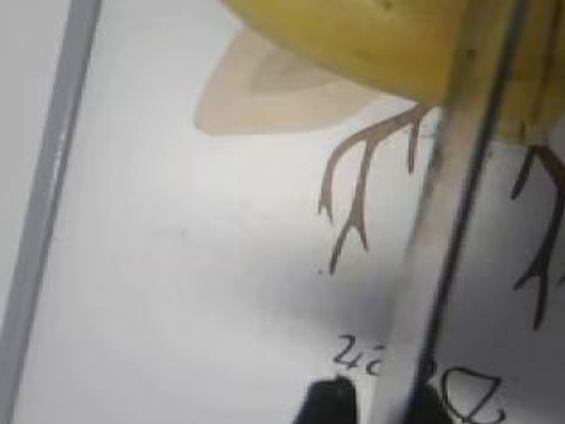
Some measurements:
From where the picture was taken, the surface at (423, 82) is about 0.184 m away.
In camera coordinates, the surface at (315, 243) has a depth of 0.219 m.
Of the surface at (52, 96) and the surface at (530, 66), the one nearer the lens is the surface at (530, 66).
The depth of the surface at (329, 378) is 0.222 m.
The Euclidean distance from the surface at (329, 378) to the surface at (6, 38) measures 0.121 m.
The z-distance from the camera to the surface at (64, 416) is 0.238 m.
